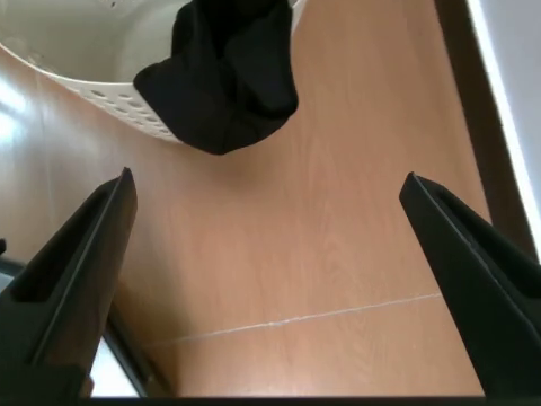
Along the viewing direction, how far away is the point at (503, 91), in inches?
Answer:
I'd estimate 24.5 in.
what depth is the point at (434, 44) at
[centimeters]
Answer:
That's 75.2 cm.
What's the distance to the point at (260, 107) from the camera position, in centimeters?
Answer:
Its depth is about 43.1 cm.
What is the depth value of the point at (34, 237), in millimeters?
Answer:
It's about 676 mm away.
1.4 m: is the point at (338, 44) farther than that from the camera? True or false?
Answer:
false
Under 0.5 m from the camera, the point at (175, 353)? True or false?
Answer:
false
